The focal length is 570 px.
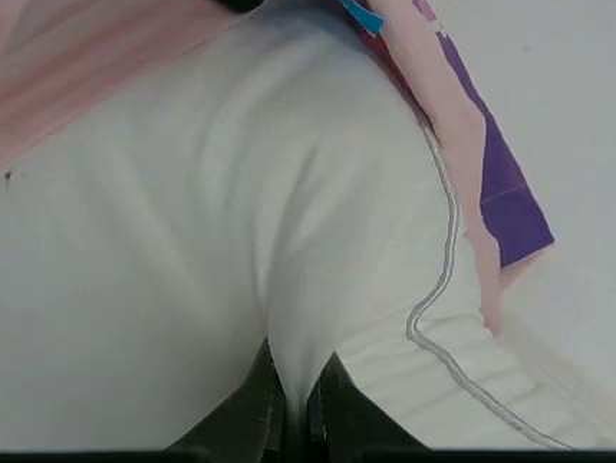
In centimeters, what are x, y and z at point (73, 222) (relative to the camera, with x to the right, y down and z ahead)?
(-7.5, -0.3, 17.9)

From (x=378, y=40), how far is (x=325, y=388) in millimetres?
112

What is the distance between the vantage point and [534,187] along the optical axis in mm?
382

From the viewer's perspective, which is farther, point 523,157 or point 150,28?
point 523,157

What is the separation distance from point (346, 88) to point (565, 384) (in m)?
0.254

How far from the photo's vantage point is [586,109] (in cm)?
40.6

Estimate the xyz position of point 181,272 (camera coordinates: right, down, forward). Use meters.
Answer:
(-0.037, 0.012, 0.164)

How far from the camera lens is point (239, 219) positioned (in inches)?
5.95

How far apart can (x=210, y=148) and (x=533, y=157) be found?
0.972ft

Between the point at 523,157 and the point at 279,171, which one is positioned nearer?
the point at 279,171

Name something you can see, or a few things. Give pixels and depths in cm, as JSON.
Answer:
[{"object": "pillow", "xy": [197, 204], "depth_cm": 15.9}]

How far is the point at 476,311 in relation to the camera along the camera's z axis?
0.545 feet

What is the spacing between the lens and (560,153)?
1.287 ft

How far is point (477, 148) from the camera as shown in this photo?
18.9 cm

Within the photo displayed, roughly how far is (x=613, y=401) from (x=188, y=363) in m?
0.277

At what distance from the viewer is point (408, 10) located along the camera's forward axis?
17.4 centimetres

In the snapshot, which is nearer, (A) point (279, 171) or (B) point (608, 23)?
(A) point (279, 171)

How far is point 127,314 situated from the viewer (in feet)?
0.567
